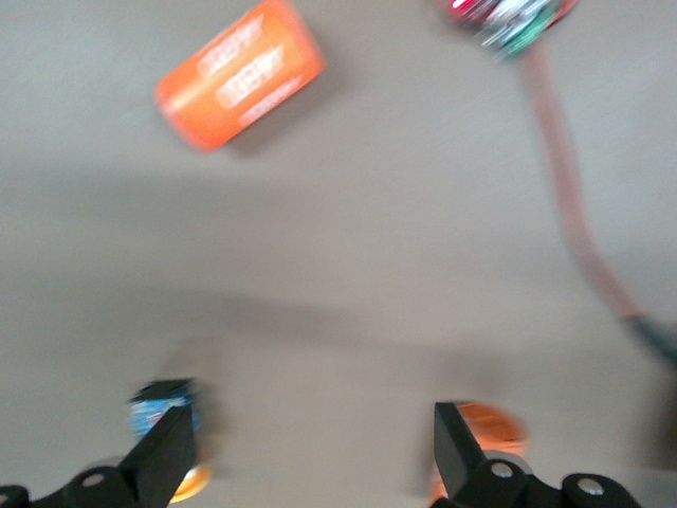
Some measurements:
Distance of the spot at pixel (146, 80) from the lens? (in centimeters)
25 cm.
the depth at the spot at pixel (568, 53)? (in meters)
0.25 m.
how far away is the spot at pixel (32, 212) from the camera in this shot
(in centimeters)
27 cm.
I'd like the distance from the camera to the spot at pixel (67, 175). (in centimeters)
27 cm.
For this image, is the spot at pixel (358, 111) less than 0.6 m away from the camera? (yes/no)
Yes.
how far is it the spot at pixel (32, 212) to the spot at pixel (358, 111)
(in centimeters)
23 cm.
